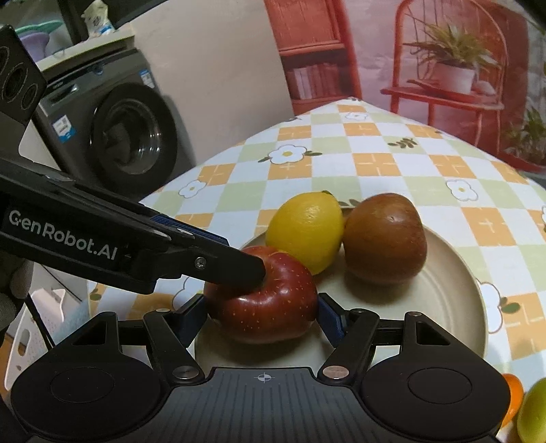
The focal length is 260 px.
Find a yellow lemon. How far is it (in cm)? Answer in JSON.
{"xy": [305, 227], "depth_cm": 16.6}
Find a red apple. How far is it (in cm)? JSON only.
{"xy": [263, 296], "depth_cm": 12.0}
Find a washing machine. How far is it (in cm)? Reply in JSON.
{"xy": [130, 130], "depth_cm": 95.1}
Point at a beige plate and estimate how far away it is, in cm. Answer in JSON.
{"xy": [454, 293], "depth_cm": 14.0}
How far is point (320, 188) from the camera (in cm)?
27.4
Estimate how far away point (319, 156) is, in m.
0.32
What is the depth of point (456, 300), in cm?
13.6
